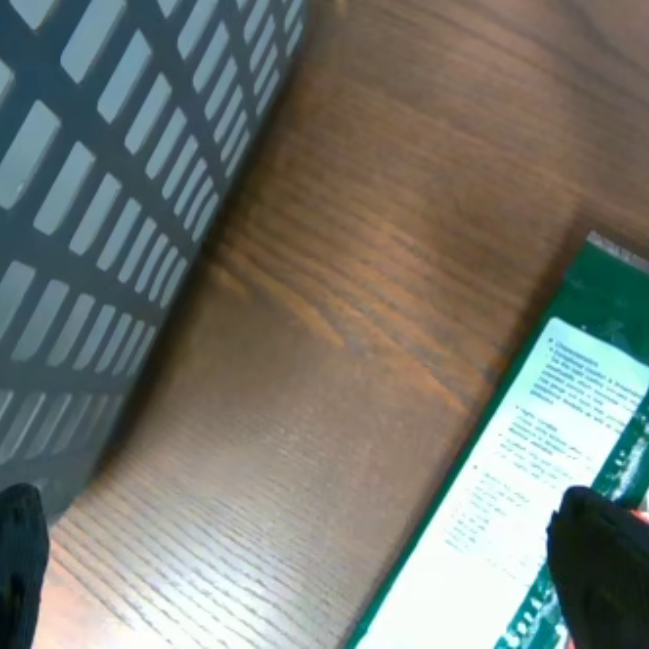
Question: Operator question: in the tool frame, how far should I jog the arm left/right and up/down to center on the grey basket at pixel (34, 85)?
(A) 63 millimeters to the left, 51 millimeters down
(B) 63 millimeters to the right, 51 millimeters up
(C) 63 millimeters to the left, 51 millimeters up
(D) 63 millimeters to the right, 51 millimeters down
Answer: (C)

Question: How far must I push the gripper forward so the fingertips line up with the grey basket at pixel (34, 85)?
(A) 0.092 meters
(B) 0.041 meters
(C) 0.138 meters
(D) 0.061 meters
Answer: (A)

